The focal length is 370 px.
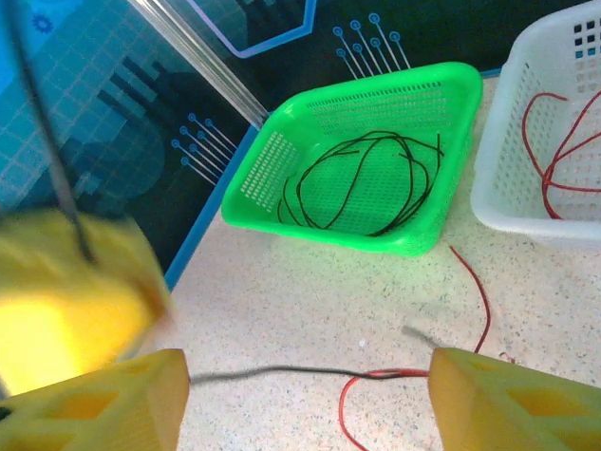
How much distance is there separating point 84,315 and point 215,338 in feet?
1.78

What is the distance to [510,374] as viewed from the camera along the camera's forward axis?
7.3 centimetres

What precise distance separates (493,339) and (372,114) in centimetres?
36.8

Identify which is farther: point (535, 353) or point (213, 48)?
point (213, 48)

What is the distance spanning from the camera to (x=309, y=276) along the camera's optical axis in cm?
54.8

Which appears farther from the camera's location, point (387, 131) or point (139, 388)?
point (387, 131)

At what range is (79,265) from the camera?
3.91 inches

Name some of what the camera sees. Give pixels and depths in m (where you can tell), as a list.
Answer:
- red cable [484, 302]
- black cable [283, 368]
- green basket [282, 140]: 0.669 m

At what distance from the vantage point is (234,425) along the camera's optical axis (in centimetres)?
48.7

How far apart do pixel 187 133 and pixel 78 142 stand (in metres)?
0.22

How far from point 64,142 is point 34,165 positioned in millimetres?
63

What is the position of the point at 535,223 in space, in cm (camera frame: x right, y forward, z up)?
(18.4, 28.8, 0.1)

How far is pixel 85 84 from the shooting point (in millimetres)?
685

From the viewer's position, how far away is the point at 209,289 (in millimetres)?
680

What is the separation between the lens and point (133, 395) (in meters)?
0.07

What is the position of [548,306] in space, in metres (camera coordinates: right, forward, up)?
(0.234, 0.345, -0.076)

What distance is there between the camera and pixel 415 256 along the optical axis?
1.502ft

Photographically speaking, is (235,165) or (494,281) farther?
(235,165)
